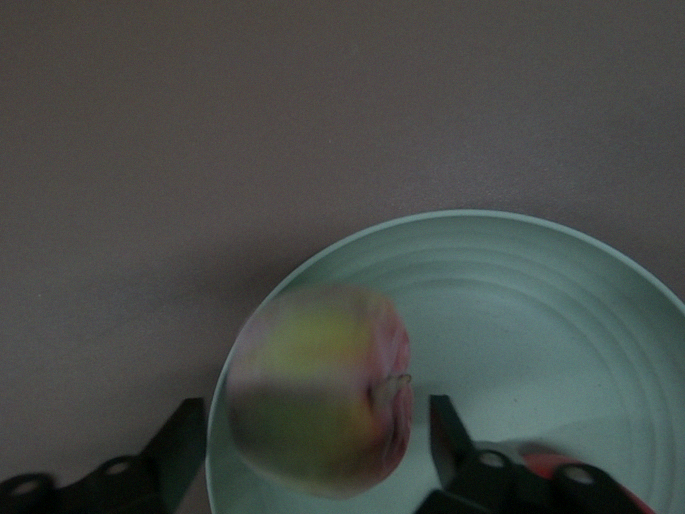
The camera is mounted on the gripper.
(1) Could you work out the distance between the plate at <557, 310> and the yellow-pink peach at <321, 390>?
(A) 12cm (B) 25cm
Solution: A
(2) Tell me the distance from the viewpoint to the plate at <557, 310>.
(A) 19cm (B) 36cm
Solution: A
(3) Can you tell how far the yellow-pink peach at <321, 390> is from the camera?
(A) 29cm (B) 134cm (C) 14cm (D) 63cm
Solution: C
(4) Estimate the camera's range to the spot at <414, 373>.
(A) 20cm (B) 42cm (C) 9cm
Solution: A
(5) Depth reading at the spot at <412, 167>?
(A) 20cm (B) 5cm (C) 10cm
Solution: A
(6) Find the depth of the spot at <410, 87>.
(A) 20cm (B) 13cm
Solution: A
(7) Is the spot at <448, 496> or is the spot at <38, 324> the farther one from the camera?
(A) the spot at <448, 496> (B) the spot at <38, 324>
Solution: B
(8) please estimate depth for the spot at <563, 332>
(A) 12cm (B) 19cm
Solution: B
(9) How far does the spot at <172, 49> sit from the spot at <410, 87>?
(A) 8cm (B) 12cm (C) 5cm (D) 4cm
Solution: B
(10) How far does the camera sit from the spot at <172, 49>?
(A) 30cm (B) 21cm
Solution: B
